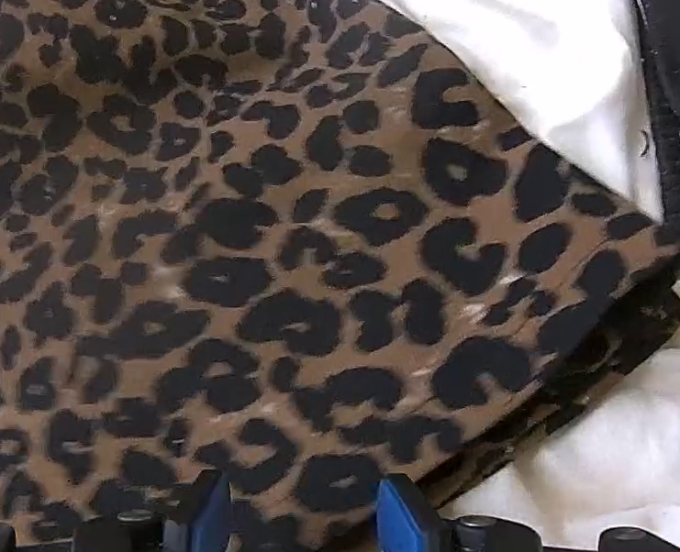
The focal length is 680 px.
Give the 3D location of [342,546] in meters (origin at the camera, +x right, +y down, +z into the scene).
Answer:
(0.001, 0.084, 0.197)

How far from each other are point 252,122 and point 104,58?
0.086 m

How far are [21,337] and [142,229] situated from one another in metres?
0.063

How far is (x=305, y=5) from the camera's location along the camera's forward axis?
29.3 centimetres

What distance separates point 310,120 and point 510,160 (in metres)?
0.075

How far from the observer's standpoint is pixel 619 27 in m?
0.277

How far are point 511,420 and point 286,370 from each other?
0.072m

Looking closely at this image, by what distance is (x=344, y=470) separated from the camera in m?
0.187

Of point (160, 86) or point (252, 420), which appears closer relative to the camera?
point (252, 420)

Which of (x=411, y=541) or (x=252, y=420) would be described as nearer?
(x=411, y=541)

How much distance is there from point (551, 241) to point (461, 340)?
0.042 meters

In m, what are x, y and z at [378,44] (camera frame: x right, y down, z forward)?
(0.015, -0.092, 0.257)

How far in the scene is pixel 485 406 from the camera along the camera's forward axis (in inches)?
7.25

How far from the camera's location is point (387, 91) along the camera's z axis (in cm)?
24.3

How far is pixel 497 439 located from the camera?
19.8cm

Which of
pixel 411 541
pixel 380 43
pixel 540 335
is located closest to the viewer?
pixel 411 541

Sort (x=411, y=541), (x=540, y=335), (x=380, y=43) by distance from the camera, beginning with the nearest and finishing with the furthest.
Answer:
(x=411, y=541) < (x=540, y=335) < (x=380, y=43)

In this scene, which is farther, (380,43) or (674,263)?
(380,43)

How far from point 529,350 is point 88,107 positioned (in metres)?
0.218

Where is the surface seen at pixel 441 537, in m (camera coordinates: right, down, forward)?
(0.015, 0.037, 0.090)

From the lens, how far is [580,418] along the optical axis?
0.681 ft

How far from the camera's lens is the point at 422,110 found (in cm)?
23.6

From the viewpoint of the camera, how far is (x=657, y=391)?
20.8cm
